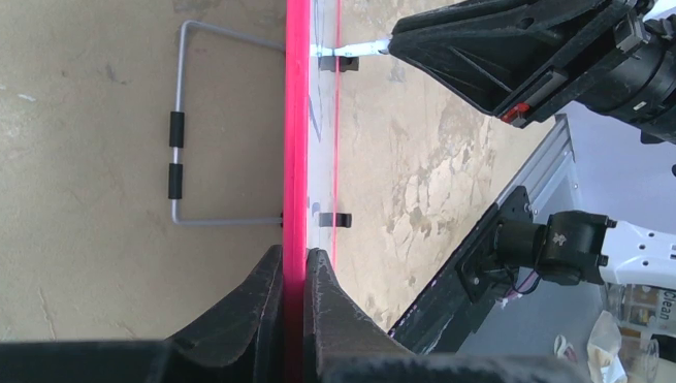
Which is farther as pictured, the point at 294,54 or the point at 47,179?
the point at 47,179

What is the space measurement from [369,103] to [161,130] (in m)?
0.223

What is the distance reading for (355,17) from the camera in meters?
0.446

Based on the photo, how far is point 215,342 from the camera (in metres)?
0.072

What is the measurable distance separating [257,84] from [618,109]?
0.856 feet

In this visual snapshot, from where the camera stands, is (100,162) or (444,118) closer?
(100,162)

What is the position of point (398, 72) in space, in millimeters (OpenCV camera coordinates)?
(67, -132, 494)

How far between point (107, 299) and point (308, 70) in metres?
0.265

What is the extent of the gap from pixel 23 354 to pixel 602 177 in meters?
0.923

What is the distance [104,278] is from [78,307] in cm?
2.4

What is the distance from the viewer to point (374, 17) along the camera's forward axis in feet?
1.514

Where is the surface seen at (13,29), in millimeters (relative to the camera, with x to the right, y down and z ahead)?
(-195, -97, 255)

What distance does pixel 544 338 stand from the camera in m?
0.776

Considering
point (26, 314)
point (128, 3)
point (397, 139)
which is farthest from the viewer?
point (397, 139)

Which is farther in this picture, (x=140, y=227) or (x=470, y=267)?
(x=470, y=267)

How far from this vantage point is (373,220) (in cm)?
47.9

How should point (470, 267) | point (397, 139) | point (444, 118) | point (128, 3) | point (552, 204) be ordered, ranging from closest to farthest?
point (128, 3) < point (397, 139) < point (444, 118) < point (470, 267) < point (552, 204)

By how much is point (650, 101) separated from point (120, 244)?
349 mm

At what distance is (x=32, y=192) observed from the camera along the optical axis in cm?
26.7

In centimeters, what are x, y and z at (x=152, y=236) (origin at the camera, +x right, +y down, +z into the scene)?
(-13.6, 3.3, 31.9)

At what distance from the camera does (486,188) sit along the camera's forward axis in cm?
63.5

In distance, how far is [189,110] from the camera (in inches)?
13.10

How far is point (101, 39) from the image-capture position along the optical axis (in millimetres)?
288
